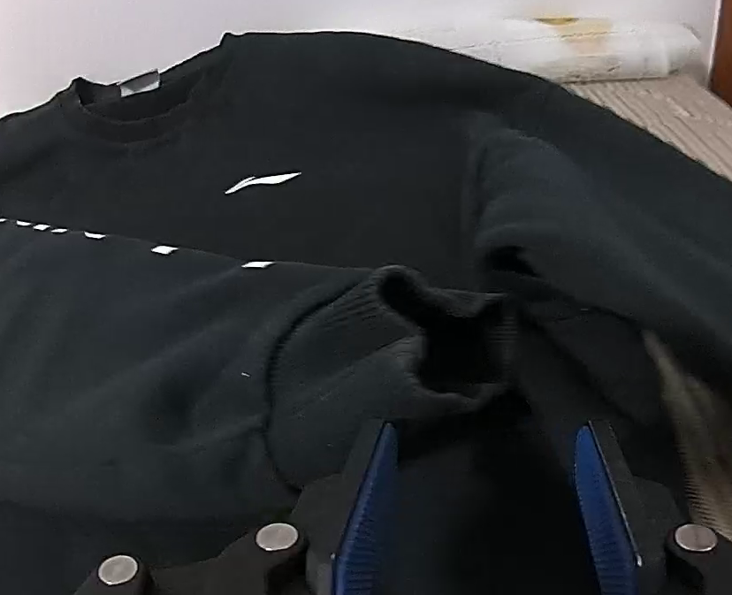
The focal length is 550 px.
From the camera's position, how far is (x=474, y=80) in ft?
1.07

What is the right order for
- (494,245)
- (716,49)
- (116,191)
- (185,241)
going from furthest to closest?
(716,49)
(116,191)
(185,241)
(494,245)

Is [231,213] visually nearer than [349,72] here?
Yes

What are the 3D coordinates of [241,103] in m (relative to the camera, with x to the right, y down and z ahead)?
(-0.090, -0.131, 0.356)

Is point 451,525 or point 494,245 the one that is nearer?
point 451,525

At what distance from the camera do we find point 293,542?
0.254 ft

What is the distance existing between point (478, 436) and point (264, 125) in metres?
0.26

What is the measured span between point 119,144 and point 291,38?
0.15 metres

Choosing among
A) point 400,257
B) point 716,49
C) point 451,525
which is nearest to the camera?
point 451,525

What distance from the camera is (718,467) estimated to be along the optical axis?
14.4 centimetres

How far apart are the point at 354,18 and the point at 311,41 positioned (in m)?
0.06

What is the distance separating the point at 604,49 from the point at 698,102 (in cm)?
8.6

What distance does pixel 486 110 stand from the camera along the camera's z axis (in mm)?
317

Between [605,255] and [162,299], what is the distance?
188 millimetres

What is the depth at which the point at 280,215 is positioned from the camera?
11.11 inches

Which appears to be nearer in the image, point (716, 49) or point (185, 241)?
point (185, 241)

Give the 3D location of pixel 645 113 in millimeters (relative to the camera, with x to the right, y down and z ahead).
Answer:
(191, -132, 331)

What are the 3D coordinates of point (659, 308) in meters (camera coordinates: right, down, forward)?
(0.081, 0.003, 0.137)

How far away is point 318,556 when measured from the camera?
7.5 cm

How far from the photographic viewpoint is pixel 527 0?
39.5 centimetres

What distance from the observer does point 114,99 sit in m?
0.38

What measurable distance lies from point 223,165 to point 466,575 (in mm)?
276

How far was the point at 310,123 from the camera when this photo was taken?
34.2cm
